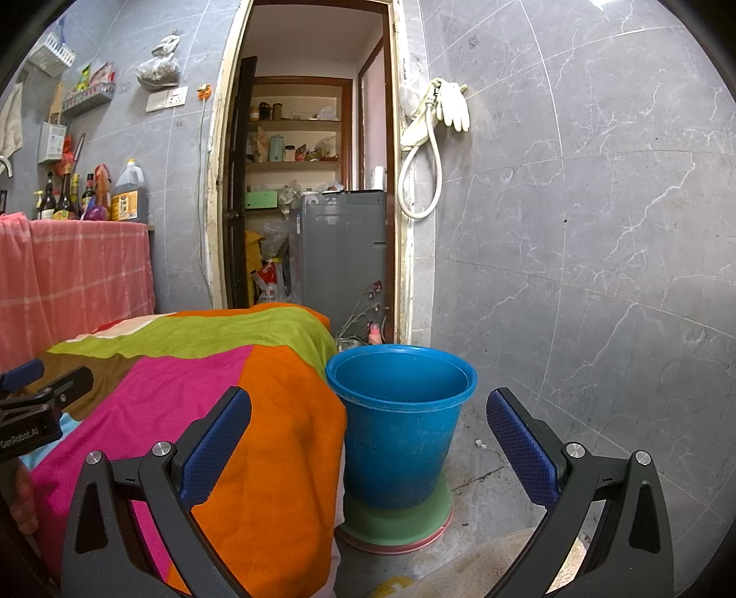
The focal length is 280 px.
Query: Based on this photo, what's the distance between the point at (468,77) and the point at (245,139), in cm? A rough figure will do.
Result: 147 centimeters.
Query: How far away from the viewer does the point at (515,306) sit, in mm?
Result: 694 millimeters.
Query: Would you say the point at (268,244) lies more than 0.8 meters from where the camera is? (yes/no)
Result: Yes.
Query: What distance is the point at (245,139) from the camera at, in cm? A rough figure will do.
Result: 153 centimeters.
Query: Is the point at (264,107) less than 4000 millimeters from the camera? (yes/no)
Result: Yes.
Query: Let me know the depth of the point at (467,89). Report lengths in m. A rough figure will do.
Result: 0.71 meters.
